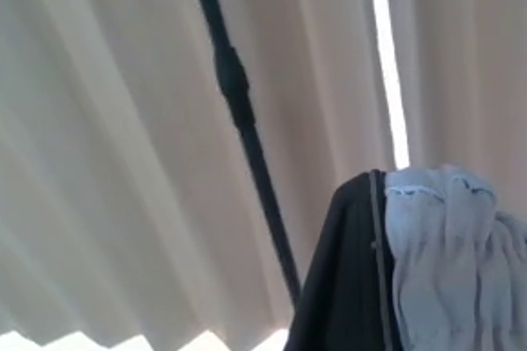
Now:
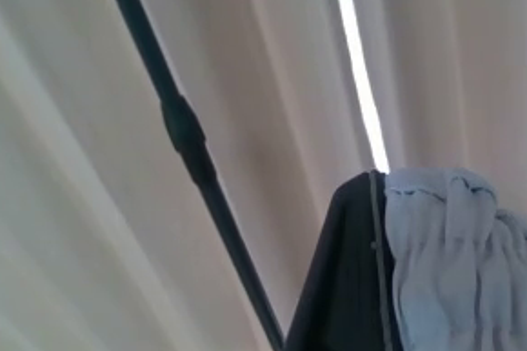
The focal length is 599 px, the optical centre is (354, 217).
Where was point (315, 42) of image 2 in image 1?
[349, 16]
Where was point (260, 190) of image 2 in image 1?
[288, 152]
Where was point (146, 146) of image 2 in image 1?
[189, 104]
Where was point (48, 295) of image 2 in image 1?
[83, 241]
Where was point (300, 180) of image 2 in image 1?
[324, 147]
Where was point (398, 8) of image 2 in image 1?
out of view
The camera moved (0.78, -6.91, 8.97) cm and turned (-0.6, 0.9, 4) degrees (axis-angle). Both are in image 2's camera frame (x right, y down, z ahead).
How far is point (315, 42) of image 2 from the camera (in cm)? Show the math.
Same point in image 1: (349, 16)
Lens distortion: small
Corrected for the turn = (349, 16) rotated by (0.6, -0.9, -4) degrees = (325, 10)
Parallax in y = 10 − 42 = -32 px
Pixels from centre = 10 − 217 = -207 px
Depth = (focal length × move down − pixels from centre × move ahead) ÷ parallax = (599 × (-6.91) − (-207) × 8.97) ÷ (-32) = (-4139.09 − (-1856.79)) ÷ (-32) = -2282.3 ÷ (-32) = 71.3 cm
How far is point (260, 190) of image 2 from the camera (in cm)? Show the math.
Same point in image 1: (288, 152)
Lens distortion: small
Corrected for the turn = (288, 152) rotated by (0.6, -0.9, -4) degrees = (274, 151)
Parallax in y = 151 − 190 = -39 px
Pixels from centre = 151 − 217 = -66 px
Depth = (focal length × move down − pixels from centre × move ahead) ÷ parallax = (599 × (-6.91) − (-66) × 8.97) ÷ (-39) = (-4139.09 − (-592.02)) ÷ (-39) = -3547.07 ÷ (-39) = 91.0 cm
